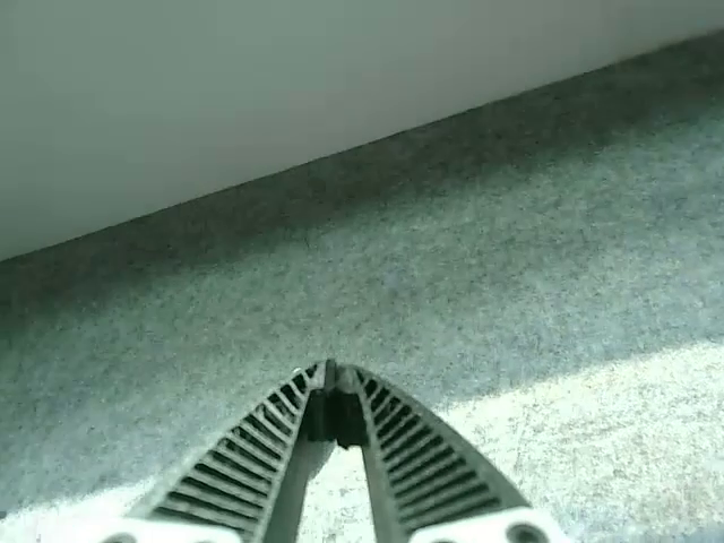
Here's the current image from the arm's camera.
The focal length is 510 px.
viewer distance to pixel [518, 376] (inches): 11.3
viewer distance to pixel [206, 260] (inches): 17.0
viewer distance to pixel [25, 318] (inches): 17.9
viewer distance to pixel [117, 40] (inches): 15.1
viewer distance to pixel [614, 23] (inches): 16.5
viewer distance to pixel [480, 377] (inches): 11.6
